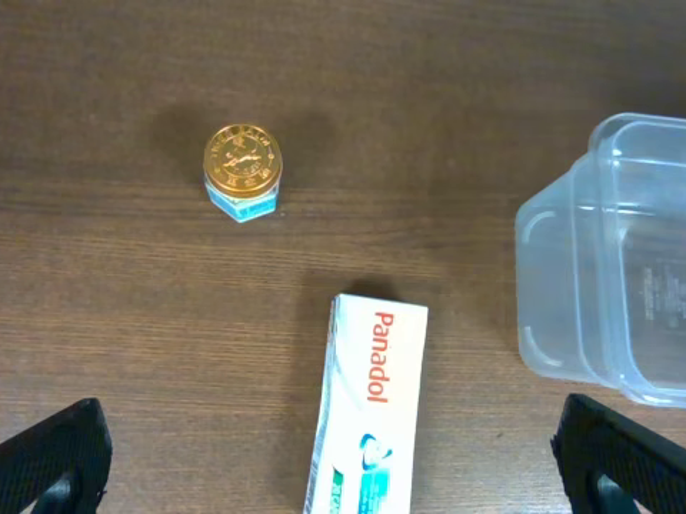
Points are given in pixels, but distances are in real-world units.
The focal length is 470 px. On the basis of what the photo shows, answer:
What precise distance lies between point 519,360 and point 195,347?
19.5cm

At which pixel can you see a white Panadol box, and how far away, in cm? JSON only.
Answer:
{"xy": [370, 407], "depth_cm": 23.8}

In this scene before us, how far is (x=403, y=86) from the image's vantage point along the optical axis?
0.321 metres

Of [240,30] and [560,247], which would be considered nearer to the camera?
[560,247]

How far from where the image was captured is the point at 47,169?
0.894 ft

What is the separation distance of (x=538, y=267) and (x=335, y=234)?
124mm

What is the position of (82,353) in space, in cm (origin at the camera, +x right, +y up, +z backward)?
(-14.4, -5.3, -25.2)

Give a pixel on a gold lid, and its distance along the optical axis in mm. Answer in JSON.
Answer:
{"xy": [242, 169], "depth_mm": 237}

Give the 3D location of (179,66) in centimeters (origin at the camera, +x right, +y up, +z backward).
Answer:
(-10.7, 12.4, -30.0)

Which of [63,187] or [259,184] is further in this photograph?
[63,187]

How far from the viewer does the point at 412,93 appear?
0.321m

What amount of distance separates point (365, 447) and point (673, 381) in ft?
0.701

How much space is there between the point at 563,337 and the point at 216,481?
0.199m

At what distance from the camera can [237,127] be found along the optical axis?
0.784 feet

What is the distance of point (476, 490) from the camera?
0.267 m

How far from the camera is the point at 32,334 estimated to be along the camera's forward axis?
9.86 inches

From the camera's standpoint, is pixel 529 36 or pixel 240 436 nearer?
pixel 240 436

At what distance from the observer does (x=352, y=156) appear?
0.995 ft

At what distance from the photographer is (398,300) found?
0.286 m
